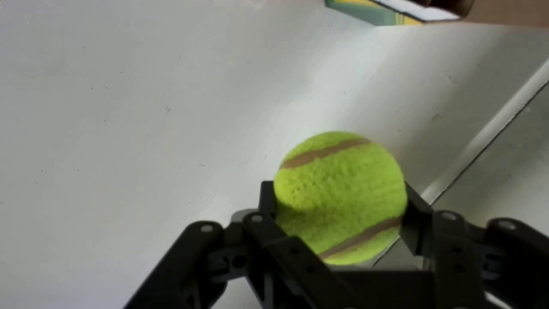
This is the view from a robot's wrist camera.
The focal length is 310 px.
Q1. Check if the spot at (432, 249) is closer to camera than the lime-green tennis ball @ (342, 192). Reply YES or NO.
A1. YES

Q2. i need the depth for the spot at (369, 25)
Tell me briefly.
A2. Its depth is about 295 mm.

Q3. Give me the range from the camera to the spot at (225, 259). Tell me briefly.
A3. It's roughly 113 mm from the lens.

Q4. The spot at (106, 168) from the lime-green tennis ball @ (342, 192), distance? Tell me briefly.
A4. approx 280 mm

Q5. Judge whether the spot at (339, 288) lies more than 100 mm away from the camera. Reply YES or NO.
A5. NO

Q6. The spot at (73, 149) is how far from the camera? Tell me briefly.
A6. 317 mm.

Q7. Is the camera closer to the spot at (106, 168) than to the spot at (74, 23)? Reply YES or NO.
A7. NO

